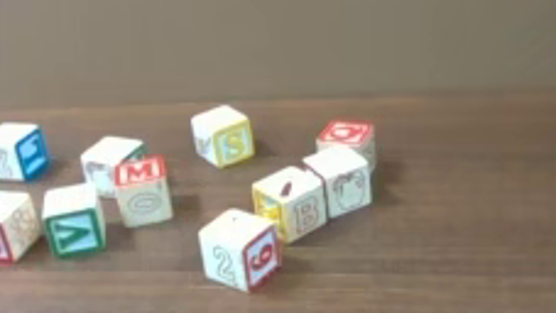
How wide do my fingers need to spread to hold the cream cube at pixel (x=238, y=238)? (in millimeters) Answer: roughly 46 millimeters
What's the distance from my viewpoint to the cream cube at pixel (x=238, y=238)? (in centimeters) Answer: roughly 41.5 centimeters
